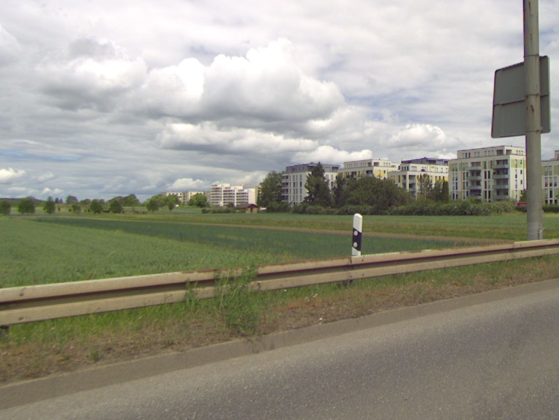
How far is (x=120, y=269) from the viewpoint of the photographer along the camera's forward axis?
18.9 m

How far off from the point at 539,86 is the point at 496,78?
5.00 feet

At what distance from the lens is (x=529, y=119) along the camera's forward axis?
9760 mm

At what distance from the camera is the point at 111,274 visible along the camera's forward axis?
17711 millimetres

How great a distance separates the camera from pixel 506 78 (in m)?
10.8

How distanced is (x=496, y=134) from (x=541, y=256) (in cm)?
292

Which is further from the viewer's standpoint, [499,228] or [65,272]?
[499,228]

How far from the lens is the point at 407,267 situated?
7.40m

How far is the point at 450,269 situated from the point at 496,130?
4613 mm

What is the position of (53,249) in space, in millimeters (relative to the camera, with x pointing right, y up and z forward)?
(-10886, -1813, 27055)

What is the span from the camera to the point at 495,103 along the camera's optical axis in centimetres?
1102

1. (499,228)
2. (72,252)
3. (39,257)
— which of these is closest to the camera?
(39,257)

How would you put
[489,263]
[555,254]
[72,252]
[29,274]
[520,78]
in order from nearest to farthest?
1. [489,263]
2. [555,254]
3. [520,78]
4. [29,274]
5. [72,252]

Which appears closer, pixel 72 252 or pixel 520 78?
pixel 520 78

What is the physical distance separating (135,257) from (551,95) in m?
16.6

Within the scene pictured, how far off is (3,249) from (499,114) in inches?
1083

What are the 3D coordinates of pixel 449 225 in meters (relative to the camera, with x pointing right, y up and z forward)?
(18.95, -1.65, 55.71)

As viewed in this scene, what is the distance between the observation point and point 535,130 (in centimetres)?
966

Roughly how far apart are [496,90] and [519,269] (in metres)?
4.67

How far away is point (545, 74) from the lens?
32.2 feet

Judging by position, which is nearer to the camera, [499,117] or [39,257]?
[499,117]

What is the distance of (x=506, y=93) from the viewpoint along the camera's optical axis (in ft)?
35.3

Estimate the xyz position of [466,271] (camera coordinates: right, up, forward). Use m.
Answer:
(2.89, -0.91, 7.74)
